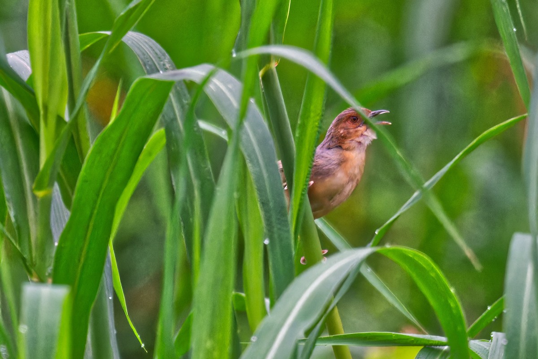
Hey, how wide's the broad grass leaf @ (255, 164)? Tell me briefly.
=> 0.5 inches
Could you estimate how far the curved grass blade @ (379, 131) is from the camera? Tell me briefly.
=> 14.9 inches.
